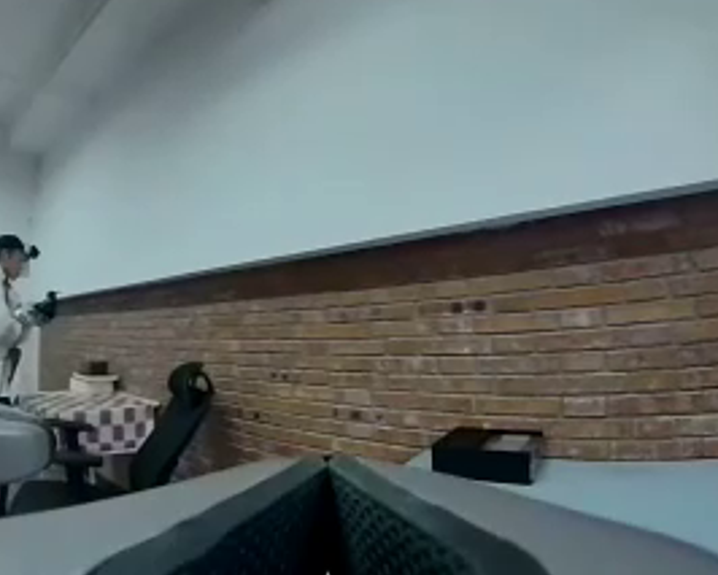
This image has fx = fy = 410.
| depth order the surface at x=492, y=403 vs the surface at x=327, y=74 - farther | The surface at x=327, y=74 |
| the surface at x=268, y=58 to the surface at x=570, y=133 depth separation | 68.6 cm |
| direct distance the surface at x=498, y=357–the surface at x=79, y=395 | 236.2 cm |
